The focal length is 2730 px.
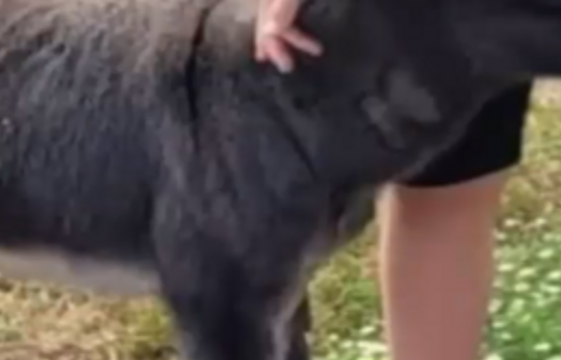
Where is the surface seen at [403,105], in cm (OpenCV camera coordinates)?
(12, -7, 273)

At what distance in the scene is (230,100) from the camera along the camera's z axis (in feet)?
9.07

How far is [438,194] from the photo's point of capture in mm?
3121

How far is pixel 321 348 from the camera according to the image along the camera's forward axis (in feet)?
13.0

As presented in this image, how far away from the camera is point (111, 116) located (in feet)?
9.19

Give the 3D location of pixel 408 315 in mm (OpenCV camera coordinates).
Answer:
(149, 158, 3190)

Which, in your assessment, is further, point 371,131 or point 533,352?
point 533,352

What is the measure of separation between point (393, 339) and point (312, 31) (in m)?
0.62

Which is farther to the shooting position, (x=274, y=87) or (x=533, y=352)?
(x=533, y=352)

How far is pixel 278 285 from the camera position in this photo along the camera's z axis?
9.04 ft

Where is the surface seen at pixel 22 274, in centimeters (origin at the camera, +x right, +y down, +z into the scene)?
(-28, 10, 294)

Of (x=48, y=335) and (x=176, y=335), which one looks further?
(x=48, y=335)

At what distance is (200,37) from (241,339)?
315 millimetres

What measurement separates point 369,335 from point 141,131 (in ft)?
4.18

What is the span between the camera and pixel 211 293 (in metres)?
2.74

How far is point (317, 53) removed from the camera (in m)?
2.72

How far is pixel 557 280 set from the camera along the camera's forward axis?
4.12m

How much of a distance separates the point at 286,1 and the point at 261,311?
1.03 ft

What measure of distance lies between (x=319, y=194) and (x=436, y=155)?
14cm

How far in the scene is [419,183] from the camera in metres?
3.10

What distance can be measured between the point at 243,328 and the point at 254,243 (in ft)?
0.28
